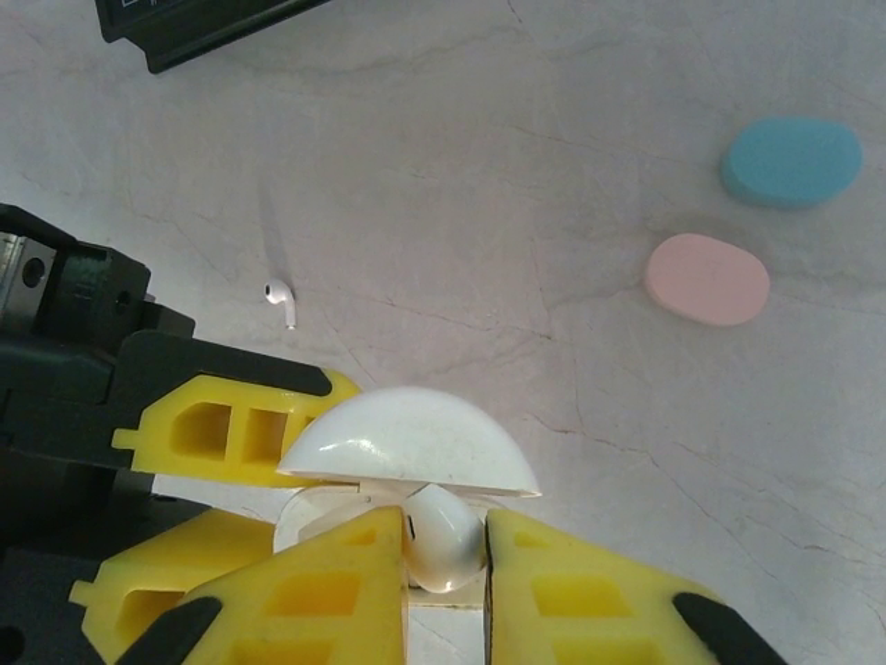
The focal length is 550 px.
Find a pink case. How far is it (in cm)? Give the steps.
Location: (706, 279)
Endpoints: (648, 259), (765, 301)
Apparent size = √((765 - 648)² + (301 - 259)²) = 124 px
Real size ≈ 6.0 cm
Distance from the camera = focal length · real size / apparent size = 550 · 6.0 / 124 = 26.6 cm
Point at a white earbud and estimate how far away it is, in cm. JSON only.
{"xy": [446, 538], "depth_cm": 8.7}
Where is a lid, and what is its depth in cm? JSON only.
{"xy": [409, 441], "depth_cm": 9.1}
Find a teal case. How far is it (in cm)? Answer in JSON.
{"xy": [791, 162], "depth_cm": 26.8}
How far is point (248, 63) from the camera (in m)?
0.363
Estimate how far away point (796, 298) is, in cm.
28.7
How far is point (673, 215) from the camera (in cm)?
30.1
